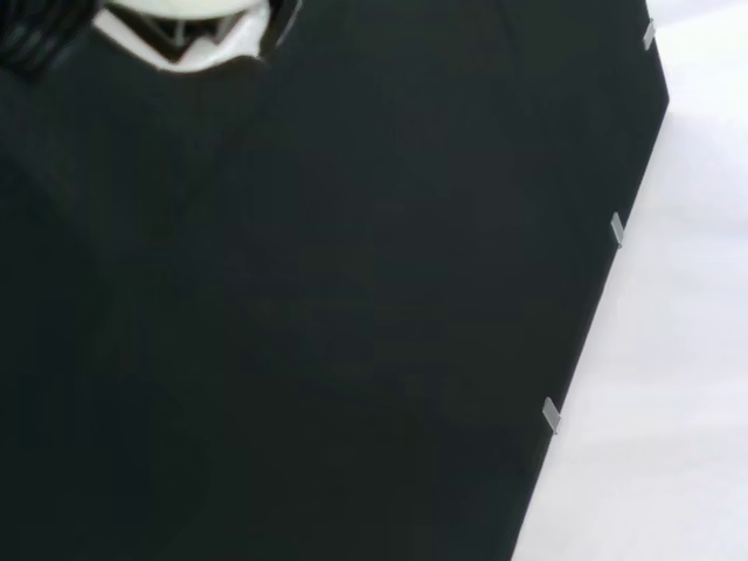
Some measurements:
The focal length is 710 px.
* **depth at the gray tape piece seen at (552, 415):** 75.7 cm.
